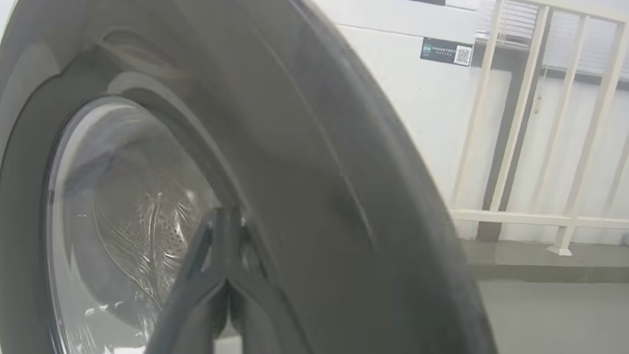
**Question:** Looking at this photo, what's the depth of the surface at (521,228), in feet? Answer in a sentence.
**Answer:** Along the camera's viewing axis, the surface at (521,228) is 6.3 ft out.

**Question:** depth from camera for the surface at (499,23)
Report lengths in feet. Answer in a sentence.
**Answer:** The camera sees the surface at (499,23) at a depth of 5.1 ft.

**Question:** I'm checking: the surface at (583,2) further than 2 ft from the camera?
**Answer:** yes

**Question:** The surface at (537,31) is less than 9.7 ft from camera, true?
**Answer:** yes

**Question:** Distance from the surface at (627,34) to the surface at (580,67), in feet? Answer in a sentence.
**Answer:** Taking depth into account, the surface at (580,67) and the surface at (627,34) are 0.7 ft apart.

